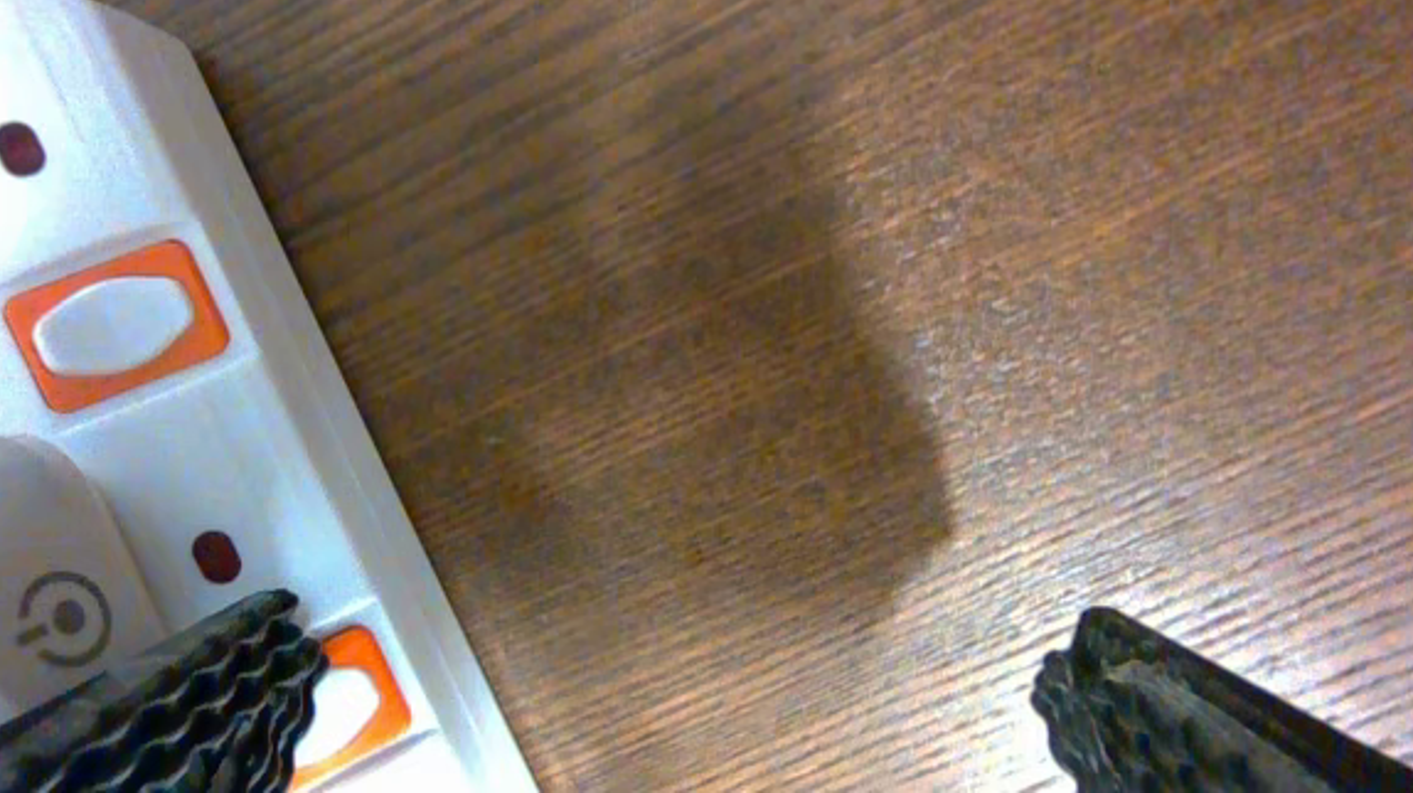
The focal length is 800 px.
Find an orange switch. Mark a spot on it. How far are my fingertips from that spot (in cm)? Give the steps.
Where the fingertips would meet: pixel (687, 640), depth ≈ 9.5 cm
Orange switch: pixel (114, 326), depth ≈ 9.8 cm
Forward = object depth − fingertip depth = 9.8 − 9.5 = 0.3 cm
Right of the fingertips ≈ -7.1 cm
Down from the fingertips ≈ -3.7 cm
Distance = √(forward² + right² + down²) = √(0.3² + (-7.1)² + (-3.7)²) = 8.0 cm
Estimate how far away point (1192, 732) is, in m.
0.071
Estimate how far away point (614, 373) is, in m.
0.119
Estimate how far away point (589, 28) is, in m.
0.116
